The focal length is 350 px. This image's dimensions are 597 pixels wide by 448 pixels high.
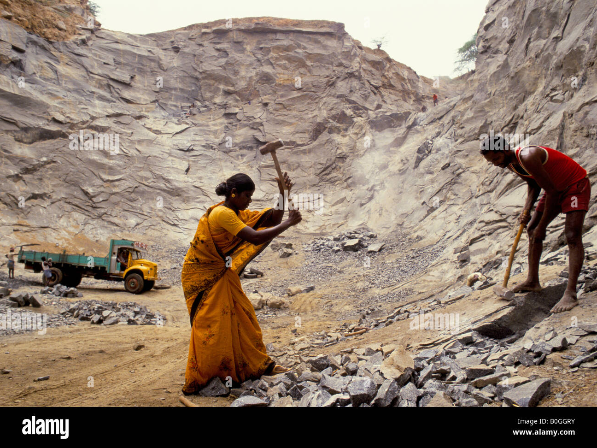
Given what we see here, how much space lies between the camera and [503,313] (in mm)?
3117

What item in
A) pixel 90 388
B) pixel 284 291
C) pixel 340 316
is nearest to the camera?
pixel 90 388

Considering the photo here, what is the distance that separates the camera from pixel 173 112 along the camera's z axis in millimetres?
21501

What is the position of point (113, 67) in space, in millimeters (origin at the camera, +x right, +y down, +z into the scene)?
(-10660, -8986, 20392)

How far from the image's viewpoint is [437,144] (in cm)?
1449

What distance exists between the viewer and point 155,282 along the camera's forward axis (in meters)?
12.4

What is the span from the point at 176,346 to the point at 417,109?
22.1m

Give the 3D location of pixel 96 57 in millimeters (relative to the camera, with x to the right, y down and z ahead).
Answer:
(-11473, -9430, 20095)

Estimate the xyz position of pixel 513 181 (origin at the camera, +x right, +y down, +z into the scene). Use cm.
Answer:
(490, -96, 805)

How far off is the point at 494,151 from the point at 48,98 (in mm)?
20155

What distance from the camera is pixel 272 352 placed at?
4.35 meters

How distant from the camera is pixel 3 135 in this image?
1522 centimetres

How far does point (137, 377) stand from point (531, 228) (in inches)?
162

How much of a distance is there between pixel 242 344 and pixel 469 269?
5465 millimetres

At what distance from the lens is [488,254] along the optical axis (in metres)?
6.92

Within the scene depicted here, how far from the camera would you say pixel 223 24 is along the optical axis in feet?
80.2

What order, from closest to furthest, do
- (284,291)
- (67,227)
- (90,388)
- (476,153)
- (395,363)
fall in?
(395,363), (90,388), (284,291), (476,153), (67,227)

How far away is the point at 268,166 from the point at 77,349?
16279mm

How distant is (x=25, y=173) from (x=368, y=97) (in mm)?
18085

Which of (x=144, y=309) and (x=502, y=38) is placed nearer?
(x=144, y=309)

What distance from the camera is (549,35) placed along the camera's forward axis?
361 inches
